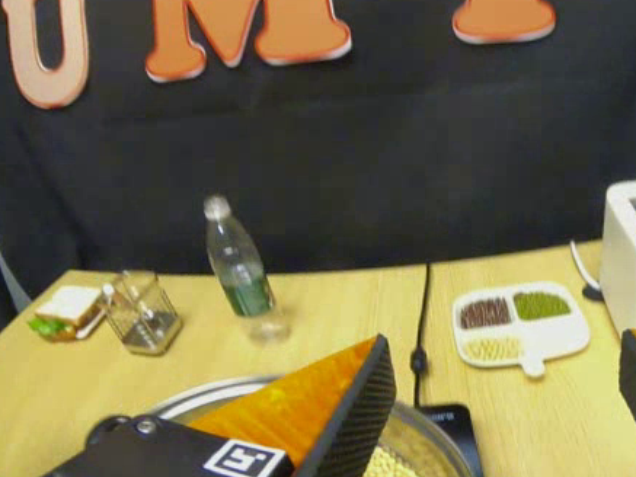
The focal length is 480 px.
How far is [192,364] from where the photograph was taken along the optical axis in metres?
0.616

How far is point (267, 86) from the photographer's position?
704 mm

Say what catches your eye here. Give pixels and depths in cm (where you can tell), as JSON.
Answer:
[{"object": "induction cooktop", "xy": [456, 422], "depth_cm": 37.5}, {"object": "cable", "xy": [419, 362]}]

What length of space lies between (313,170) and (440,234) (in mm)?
245

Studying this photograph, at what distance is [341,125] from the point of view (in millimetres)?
712

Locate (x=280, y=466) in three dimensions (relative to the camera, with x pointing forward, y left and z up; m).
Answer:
(0.086, 0.013, -0.053)

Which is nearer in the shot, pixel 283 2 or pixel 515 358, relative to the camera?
pixel 515 358

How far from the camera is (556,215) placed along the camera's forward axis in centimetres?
71.3

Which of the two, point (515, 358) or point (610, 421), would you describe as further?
point (515, 358)

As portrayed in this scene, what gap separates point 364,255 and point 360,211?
0.311 ft

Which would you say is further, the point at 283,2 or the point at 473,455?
the point at 283,2

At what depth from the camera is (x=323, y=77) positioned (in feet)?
2.225

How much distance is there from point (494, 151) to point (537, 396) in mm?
442

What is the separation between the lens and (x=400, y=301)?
0.649 metres

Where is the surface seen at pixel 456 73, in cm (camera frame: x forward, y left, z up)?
(63.1, -19.9, 27.9)

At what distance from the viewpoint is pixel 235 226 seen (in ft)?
1.859

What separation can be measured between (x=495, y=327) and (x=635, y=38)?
1.803 feet

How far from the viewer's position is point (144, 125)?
78.5 centimetres
